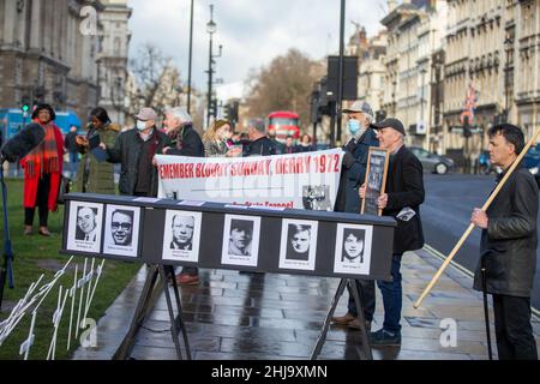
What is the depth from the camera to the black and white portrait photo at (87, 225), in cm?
723.0
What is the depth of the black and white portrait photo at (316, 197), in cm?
997.7
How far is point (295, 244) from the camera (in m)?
6.891
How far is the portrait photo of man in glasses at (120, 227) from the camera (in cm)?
713.3
